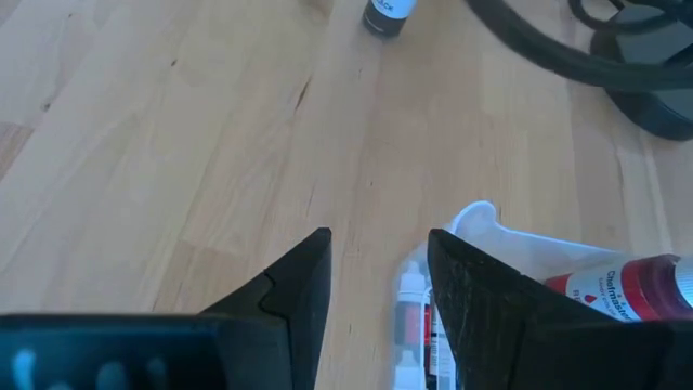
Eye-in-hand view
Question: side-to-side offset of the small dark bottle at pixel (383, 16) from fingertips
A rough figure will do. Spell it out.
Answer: Right by two centimetres

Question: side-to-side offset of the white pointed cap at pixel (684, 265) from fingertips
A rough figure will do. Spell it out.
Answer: Right by fifteen centimetres

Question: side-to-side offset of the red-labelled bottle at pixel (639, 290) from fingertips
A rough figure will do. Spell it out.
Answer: Right by fourteen centimetres

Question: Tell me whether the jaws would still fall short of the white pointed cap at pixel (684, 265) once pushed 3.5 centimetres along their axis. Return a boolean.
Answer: True

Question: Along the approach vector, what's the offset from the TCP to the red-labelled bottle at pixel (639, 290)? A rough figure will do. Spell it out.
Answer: Six centimetres

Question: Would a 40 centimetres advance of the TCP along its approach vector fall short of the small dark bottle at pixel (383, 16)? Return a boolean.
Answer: False

